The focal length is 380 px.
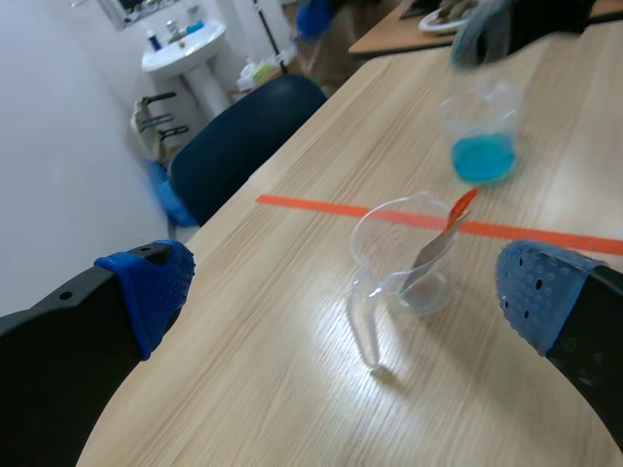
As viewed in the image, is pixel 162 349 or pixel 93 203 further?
pixel 93 203

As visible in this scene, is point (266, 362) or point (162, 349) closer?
point (266, 362)

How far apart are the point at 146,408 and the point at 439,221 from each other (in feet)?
1.186

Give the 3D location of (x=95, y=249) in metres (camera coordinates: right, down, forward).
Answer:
(-0.674, 0.026, 1.175)

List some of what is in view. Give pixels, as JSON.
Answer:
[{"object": "spatula", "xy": [443, 233]}]

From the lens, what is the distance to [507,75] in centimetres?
64.4

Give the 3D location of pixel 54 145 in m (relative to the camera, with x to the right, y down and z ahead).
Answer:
(-0.871, -0.321, 1.270)

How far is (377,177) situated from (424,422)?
35.5cm

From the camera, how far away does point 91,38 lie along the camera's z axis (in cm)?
215.5

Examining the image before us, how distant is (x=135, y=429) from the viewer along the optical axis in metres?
0.393

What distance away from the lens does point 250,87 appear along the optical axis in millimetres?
2236

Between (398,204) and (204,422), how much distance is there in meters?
0.284

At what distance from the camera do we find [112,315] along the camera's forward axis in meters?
0.083

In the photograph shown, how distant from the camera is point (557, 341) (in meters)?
0.085

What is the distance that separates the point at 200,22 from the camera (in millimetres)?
2335

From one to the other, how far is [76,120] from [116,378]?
179.4 centimetres

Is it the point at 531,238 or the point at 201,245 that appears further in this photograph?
the point at 201,245

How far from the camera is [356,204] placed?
53.5 cm
